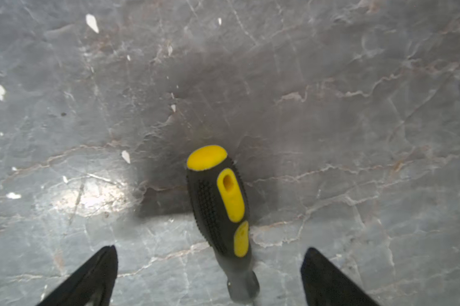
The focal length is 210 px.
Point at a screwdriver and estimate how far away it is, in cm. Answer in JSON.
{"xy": [213, 180], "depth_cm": 8.6}
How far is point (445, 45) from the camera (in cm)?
10.0
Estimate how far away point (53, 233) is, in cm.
10.8
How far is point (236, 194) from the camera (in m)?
0.089
